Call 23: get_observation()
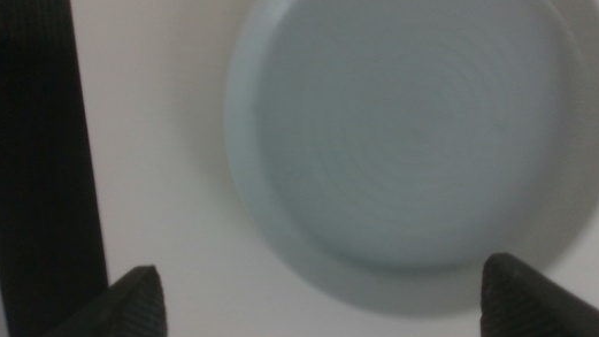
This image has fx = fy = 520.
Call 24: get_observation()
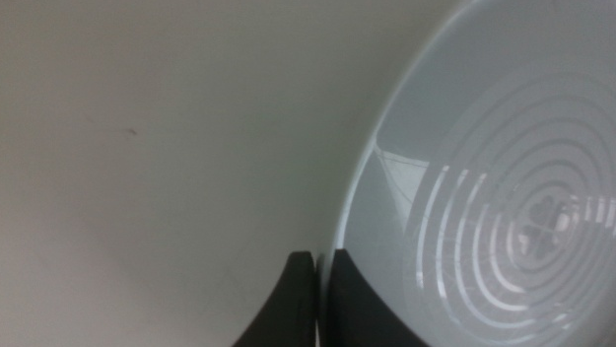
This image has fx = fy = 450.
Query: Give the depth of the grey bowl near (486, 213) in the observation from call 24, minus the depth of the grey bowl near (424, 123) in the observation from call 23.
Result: -12.1 centimetres
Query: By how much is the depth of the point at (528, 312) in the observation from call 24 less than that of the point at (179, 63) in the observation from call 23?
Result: 10.5 centimetres
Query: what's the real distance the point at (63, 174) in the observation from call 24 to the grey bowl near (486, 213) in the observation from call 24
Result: ~13.3 centimetres
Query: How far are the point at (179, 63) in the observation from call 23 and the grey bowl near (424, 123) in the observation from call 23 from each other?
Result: ~12.4 centimetres
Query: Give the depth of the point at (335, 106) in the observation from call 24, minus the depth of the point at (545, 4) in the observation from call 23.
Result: -9.4 centimetres
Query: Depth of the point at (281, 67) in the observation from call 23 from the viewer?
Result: ~25.3 centimetres
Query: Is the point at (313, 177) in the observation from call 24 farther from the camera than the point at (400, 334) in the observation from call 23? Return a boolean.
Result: false
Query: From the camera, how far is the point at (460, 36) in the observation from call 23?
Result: ~25.0 centimetres
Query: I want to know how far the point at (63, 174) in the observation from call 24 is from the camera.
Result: ~14.5 centimetres
